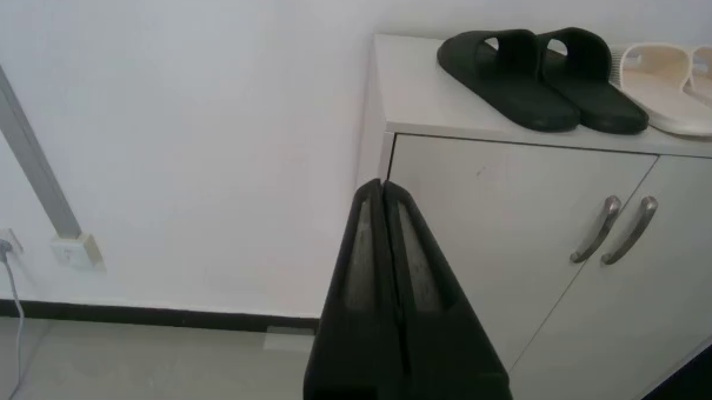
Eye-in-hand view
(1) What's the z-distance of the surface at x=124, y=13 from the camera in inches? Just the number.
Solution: 23.5
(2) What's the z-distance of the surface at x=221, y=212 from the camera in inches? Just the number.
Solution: 32.4
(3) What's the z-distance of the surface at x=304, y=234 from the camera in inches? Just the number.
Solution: 34.0
